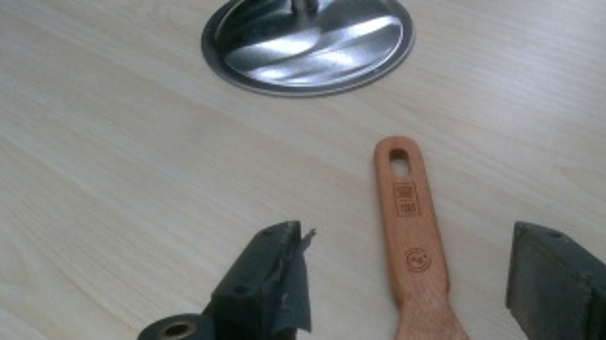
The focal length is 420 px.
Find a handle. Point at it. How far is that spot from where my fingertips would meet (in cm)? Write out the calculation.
Where the fingertips would meet: pixel (400, 246), depth: about 11.2 cm
Handle: pixel (420, 281), depth: about 17.2 cm
Forward = object depth - fingertip depth = 17.2 - 11.2 = 6.0 cm
Right of the fingertips: about 1.3 cm
Down from the fingertips: about 1.8 cm
Total distance = sqrt(forward^2 + right^2 + down^2) = sqrt(6.0^2 + 1.3^2 + 1.8^2) = 6.4 cm
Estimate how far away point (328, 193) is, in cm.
21.3
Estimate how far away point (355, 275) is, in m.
0.186
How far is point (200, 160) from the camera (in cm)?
22.6
